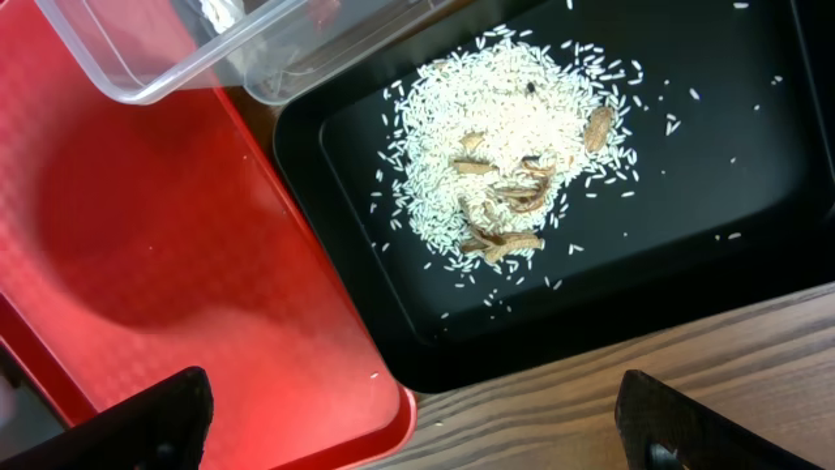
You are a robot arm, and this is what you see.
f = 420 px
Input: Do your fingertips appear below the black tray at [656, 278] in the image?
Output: Yes.
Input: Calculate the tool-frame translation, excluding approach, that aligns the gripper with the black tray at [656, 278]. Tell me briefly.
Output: Shift 142 mm right and 55 mm down.
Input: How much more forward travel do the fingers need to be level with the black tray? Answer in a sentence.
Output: The black tray lies ahead of the gripper tips, along the gripper axis, by 142 mm.
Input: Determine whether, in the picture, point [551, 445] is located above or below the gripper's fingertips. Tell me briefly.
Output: In the picture, point [551, 445] is below the gripper's fingertips.
